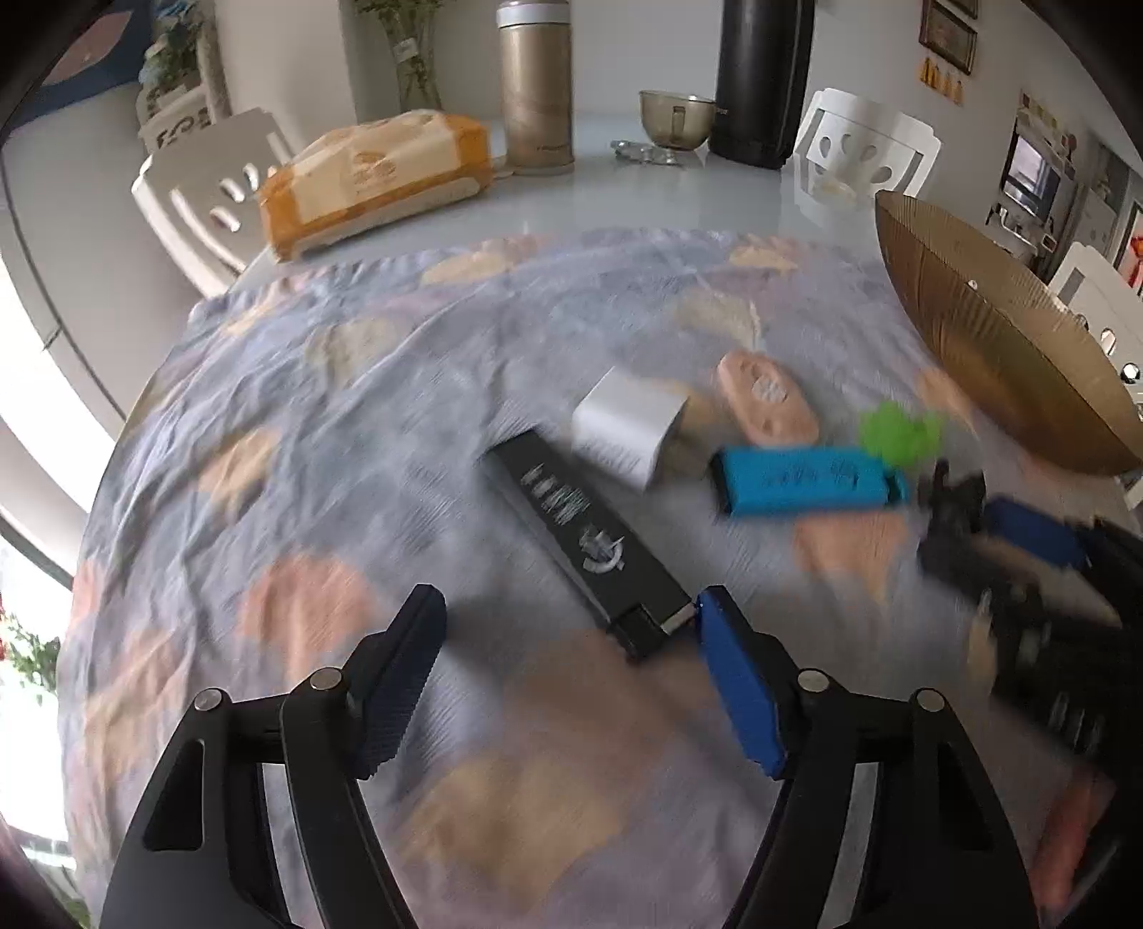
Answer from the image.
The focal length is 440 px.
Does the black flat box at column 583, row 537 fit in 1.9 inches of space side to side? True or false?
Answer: true
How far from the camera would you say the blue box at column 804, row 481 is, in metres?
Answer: 0.135
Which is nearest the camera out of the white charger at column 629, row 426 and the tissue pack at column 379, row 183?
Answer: white charger
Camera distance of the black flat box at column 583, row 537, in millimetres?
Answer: 126
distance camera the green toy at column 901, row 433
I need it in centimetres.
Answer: 12.2
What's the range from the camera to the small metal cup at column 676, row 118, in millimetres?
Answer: 404
